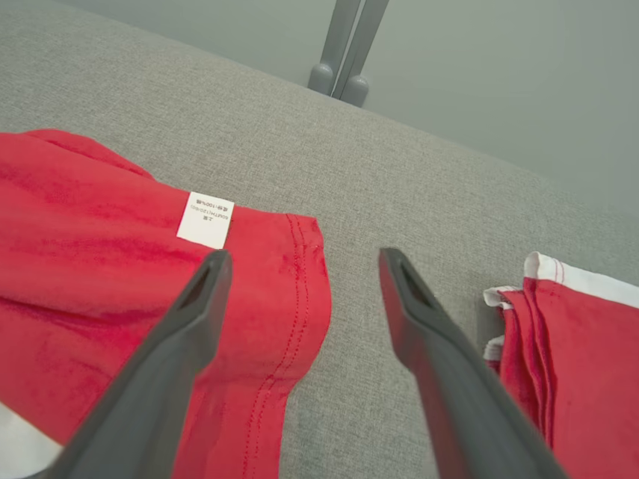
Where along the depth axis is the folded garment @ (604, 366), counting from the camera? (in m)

approximately 0.230 m

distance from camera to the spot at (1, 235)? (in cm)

approximately 16.4 cm

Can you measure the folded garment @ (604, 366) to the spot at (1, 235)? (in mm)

approximately 338 mm

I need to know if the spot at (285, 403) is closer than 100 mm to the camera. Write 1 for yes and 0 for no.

0

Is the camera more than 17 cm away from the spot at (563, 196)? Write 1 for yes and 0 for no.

1

